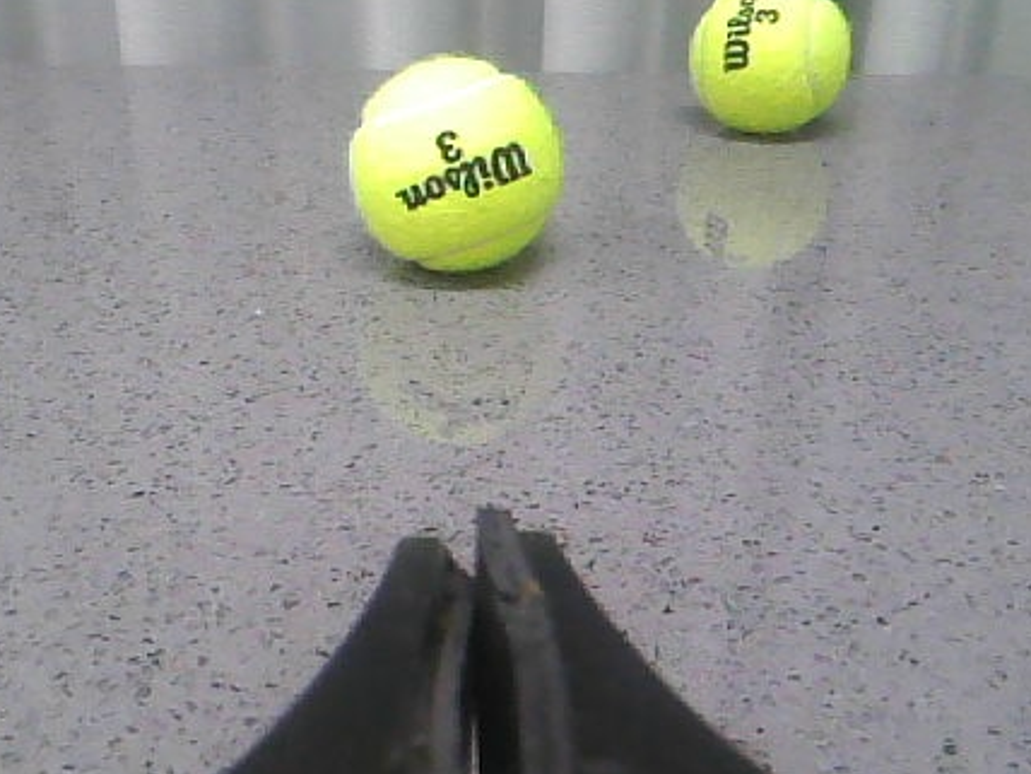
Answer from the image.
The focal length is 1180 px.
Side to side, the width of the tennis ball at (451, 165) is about seven centimetres.
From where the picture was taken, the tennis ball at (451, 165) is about thirty-five centimetres away.
